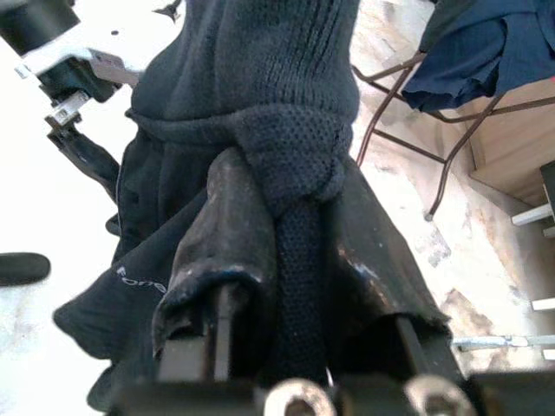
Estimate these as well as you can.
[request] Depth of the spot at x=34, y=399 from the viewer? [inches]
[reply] 25.1 in
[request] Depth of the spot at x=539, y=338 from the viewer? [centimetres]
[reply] 72.5 cm
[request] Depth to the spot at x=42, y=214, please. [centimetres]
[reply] 76.1 cm
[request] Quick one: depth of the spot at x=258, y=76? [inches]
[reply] 2.6 in
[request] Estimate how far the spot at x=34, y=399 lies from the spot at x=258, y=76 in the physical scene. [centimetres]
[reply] 81.6 cm
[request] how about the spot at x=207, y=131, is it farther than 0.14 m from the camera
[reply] no
